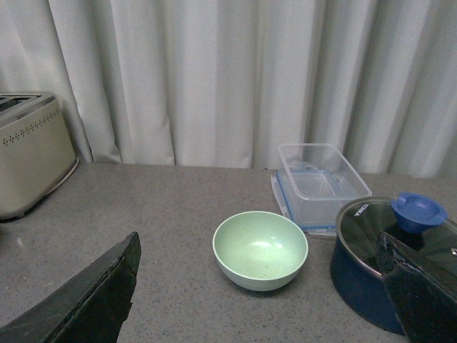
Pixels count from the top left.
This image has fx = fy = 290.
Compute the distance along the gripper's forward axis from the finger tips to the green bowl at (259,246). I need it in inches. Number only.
10
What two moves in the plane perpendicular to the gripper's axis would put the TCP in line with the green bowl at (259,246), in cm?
4 to the right and 26 down
